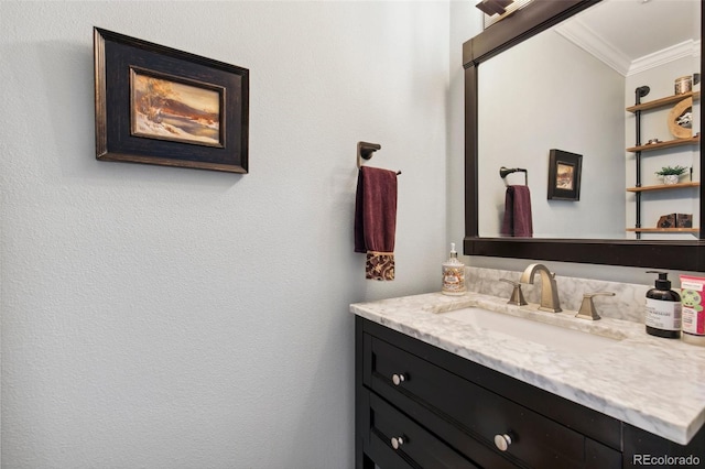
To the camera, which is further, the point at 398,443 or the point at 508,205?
the point at 508,205

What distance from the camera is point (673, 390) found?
22.9 inches

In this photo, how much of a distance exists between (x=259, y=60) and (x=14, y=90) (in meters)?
0.63

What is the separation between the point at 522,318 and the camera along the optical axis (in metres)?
1.14

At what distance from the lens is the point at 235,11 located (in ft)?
3.53

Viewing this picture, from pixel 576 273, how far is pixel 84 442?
1529mm

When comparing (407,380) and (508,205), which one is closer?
(407,380)

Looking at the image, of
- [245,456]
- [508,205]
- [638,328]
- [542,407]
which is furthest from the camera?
[508,205]

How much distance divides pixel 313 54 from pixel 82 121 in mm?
745

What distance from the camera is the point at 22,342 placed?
82 centimetres

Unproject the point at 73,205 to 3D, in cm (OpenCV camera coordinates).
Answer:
(-71, -7, 87)

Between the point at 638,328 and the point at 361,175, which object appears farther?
the point at 361,175

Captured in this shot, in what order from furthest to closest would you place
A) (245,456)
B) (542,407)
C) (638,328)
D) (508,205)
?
(508,205)
(245,456)
(638,328)
(542,407)

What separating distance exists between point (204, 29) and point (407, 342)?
1121 mm

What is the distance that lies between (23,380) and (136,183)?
545 millimetres

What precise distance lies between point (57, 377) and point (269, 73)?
3.44 ft

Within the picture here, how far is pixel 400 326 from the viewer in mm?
996

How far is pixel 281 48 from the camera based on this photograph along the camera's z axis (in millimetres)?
1161

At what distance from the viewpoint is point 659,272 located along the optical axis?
36.4 inches

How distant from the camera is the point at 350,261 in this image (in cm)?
131

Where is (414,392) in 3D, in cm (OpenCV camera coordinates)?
(18, 45, 98)

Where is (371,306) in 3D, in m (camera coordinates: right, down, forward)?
(0.07, 0.26, 1.21)

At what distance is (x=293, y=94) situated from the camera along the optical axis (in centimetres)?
118
